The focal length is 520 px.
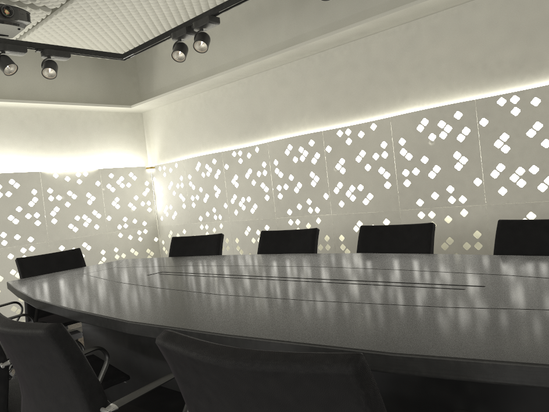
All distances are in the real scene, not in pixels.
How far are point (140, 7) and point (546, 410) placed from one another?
3.79 m

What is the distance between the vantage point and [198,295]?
5.86 ft

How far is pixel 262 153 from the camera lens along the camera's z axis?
4453 mm

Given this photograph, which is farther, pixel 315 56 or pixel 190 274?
pixel 315 56

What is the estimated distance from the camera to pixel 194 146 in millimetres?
5180

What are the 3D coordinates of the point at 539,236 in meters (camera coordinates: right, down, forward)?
(1.07, 0.12, 2.08)

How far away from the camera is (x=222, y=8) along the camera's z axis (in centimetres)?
298

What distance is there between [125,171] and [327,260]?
362 centimetres

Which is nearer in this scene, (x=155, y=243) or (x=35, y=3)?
(x=35, y=3)

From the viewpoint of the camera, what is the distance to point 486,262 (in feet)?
5.91

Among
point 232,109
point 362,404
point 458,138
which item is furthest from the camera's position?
point 232,109

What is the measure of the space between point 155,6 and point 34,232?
2.30m

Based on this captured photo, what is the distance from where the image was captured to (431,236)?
2.41 m

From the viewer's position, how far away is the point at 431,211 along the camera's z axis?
11.5 feet

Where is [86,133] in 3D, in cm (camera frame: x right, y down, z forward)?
(-192, -74, 526)

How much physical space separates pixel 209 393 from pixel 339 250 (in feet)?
10.4

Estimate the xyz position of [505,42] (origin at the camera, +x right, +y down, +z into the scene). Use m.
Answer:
(1.38, -0.98, 3.07)

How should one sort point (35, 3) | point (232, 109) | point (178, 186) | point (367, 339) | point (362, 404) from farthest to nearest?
point (178, 186)
point (232, 109)
point (35, 3)
point (367, 339)
point (362, 404)

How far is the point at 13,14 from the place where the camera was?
11.0 feet

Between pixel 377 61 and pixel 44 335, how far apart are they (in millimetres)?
3134

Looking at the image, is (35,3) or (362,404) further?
(35,3)

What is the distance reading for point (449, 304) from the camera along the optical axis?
129 cm

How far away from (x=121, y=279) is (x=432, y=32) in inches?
97.9
